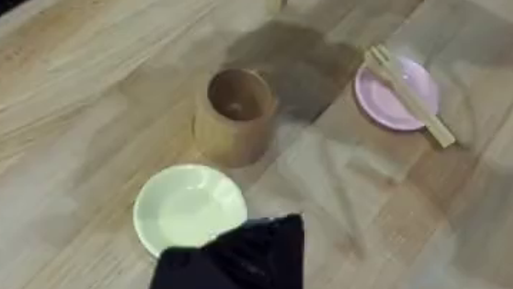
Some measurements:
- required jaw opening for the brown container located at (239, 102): 5.5 cm
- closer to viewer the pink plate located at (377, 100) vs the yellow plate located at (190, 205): the yellow plate
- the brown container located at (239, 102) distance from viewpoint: 40.6 cm
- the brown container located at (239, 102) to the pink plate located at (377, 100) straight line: 12.9 cm
